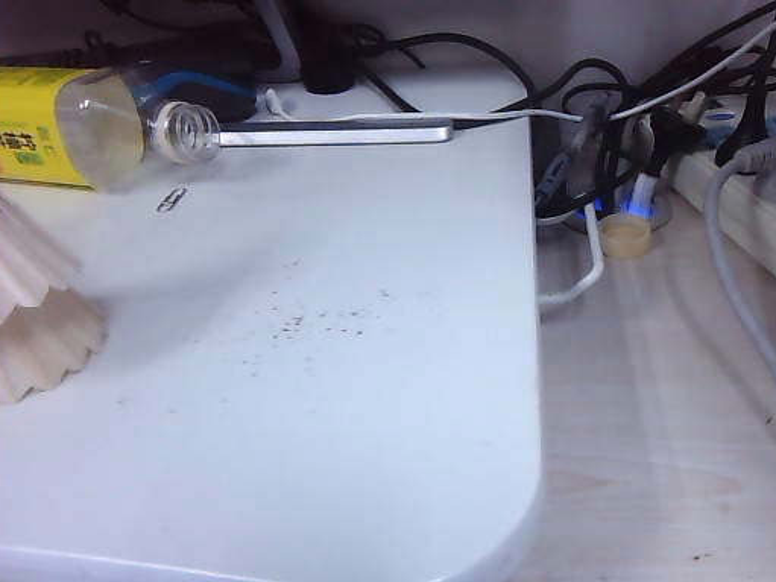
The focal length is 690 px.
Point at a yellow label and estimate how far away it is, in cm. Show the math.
Pixel: (29, 151)
Edges: (34, 181), (39, 69)
Size in the image = sqrt((39 - 34)^2 + (181 - 69)^2) = 112 px
Actual size: about 6.1 cm
Distance = focal length * actual size / size in the image = 690 * 6.1 / 112 = 37.6 cm
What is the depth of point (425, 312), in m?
0.284
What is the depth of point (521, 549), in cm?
19.7
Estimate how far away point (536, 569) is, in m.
0.253
